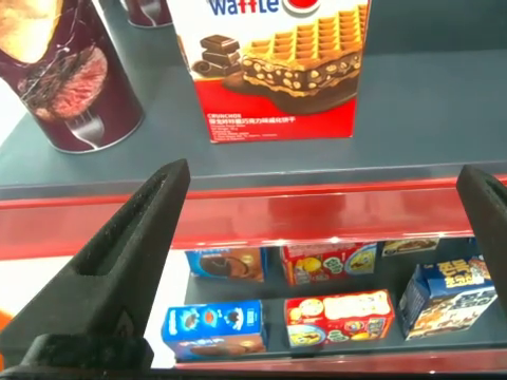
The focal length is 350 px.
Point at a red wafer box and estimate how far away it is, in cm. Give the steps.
Pixel: (351, 317)
Opposite edges: (286, 323), (393, 313)
Span in the image = √((393 − 286)² + (323 − 313)²) = 107 px
True span ≈ 14.6 cm
Depth = focal length × true span / span in the image = 350 × 14.6 / 107 = 47.8 cm
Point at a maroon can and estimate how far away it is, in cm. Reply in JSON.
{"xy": [43, 42], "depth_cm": 18.1}
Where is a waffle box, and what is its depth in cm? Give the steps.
Pixel: (273, 51)
Opposite edges: (189, 71), (360, 71)
Span in the image = 360 − 189 = 171 px
True span ≈ 9.7 cm
Depth = focal length × true span / span in the image = 350 × 9.7 / 171 = 19.9 cm
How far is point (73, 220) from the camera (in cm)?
21.3
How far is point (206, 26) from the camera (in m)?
0.176
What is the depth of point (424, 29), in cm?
31.7
